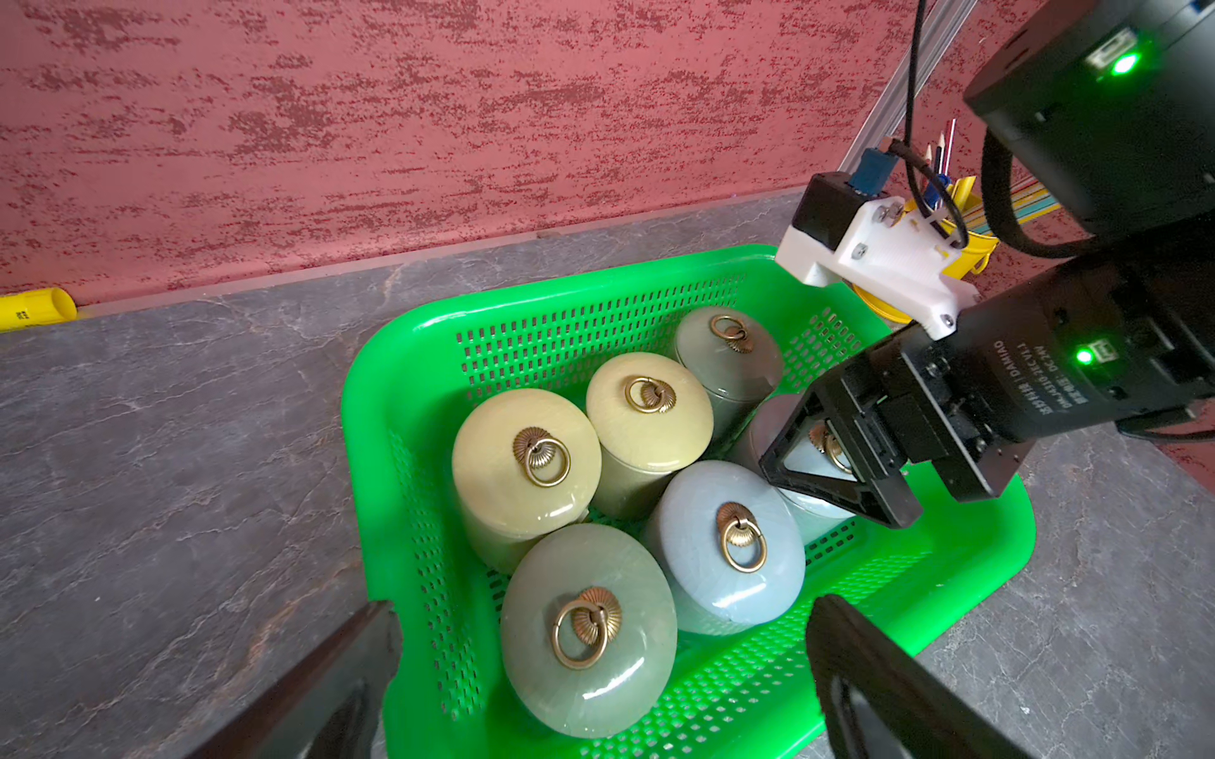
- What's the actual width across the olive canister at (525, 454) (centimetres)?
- 8cm
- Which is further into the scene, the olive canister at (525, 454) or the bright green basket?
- the bright green basket
